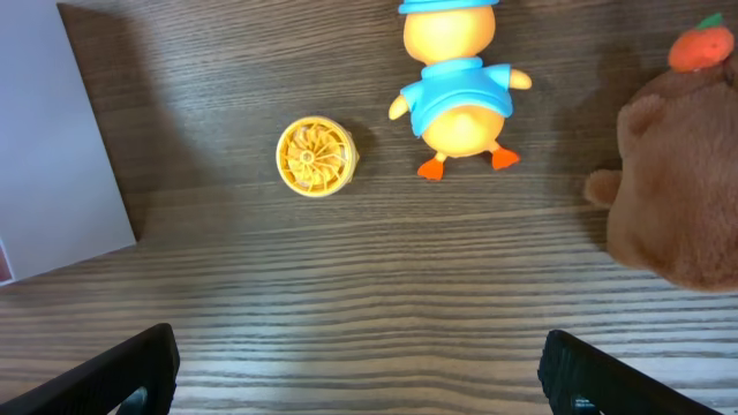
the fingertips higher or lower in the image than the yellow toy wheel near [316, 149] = lower
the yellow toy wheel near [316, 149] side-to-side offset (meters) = left: 0.03
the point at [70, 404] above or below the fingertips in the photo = below
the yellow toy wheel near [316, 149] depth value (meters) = 0.24
